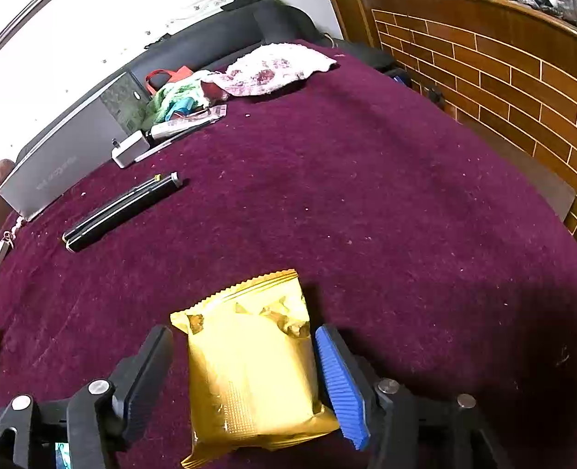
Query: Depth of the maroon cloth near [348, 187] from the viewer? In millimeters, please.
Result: Close to 174 mm.
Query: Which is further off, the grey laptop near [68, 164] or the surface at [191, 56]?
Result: The surface at [191, 56], I'd say.
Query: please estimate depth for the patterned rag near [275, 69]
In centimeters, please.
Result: The camera is 29.4 cm from the patterned rag near [275, 69].
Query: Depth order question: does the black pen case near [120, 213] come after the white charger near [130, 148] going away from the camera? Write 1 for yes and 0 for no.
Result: 0
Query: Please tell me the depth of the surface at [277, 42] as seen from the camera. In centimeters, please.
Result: Close to 109.9 cm.
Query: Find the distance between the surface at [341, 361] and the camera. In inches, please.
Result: Close to 3.4 in.
